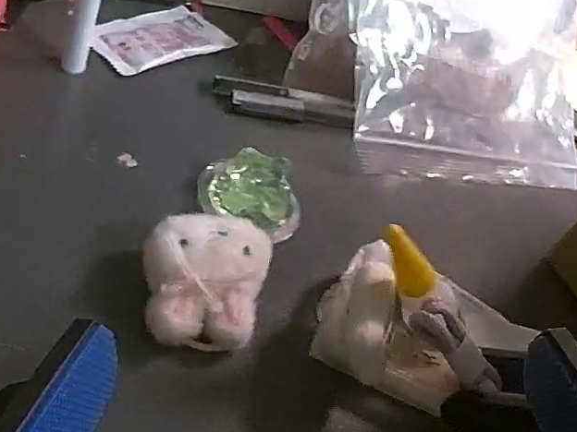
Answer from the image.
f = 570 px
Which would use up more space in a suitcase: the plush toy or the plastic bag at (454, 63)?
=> the plastic bag
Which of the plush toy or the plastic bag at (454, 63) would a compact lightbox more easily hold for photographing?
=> the plush toy
